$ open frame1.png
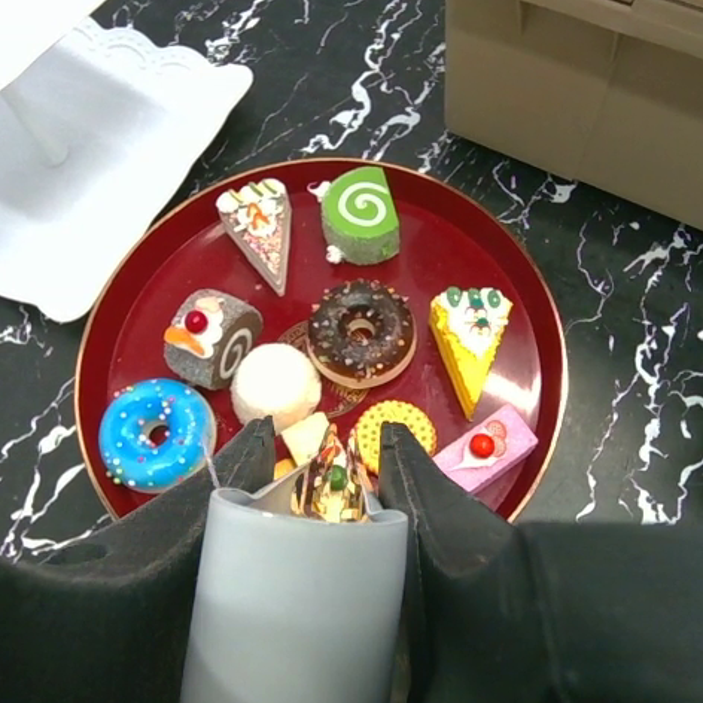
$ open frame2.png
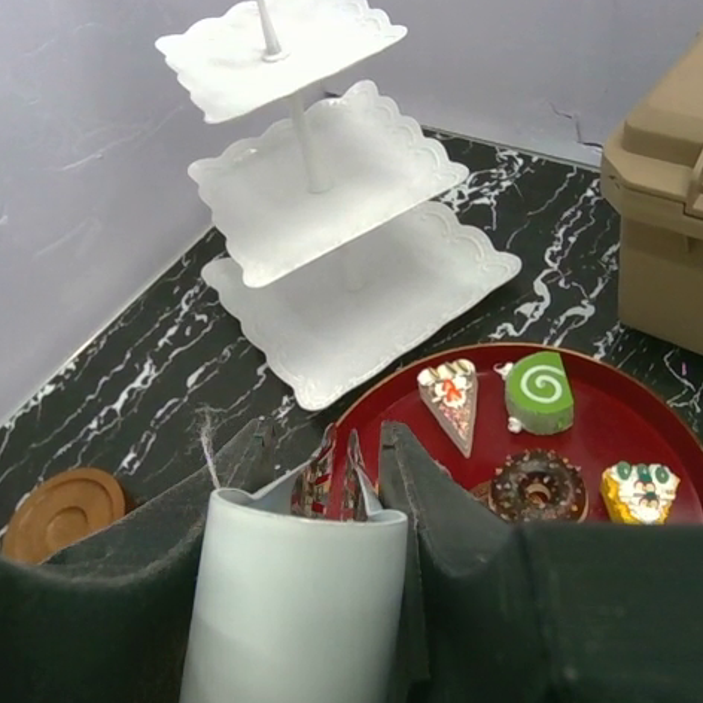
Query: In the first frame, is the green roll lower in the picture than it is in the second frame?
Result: no
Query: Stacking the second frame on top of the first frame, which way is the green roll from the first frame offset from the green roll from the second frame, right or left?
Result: left
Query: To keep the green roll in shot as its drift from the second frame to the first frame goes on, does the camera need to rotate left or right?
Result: left
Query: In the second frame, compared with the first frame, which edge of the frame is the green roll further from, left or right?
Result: left
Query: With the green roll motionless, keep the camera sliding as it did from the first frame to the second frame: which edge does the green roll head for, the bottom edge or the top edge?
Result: the bottom edge
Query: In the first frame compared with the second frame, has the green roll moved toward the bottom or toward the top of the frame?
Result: toward the top
